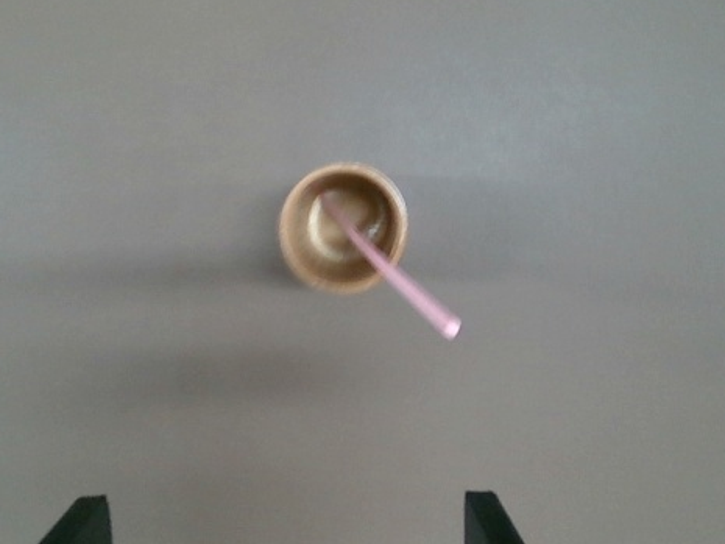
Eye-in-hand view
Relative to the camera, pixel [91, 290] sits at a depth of 51.4 centimetres.
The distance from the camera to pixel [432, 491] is 54.0 centimetres.
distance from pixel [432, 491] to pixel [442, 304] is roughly 17.1 centimetres
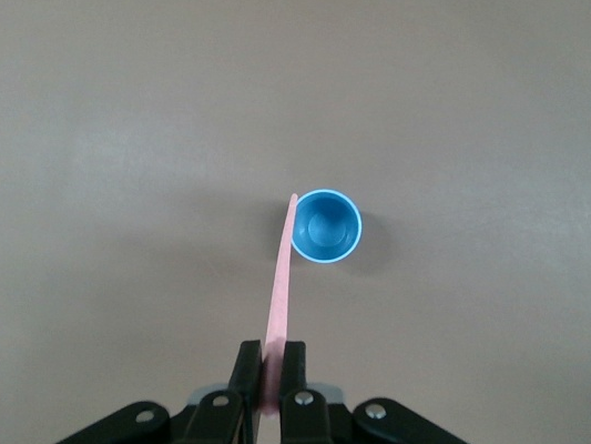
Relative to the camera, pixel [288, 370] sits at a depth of 13.8 centimetres.
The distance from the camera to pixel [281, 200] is 56.4 centimetres.
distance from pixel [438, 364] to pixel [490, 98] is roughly 34.6 centimetres
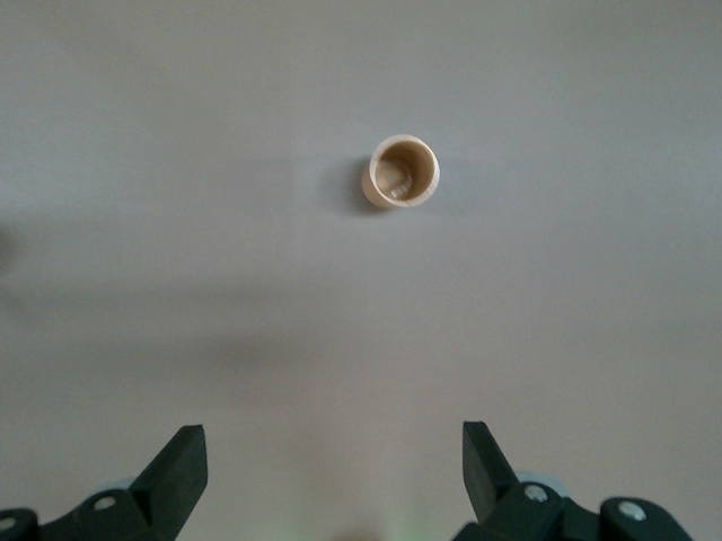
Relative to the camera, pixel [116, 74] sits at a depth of 58.6 centimetres.
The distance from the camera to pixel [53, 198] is 60.1 centimetres.
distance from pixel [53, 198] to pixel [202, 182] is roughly 20.5 centimetres
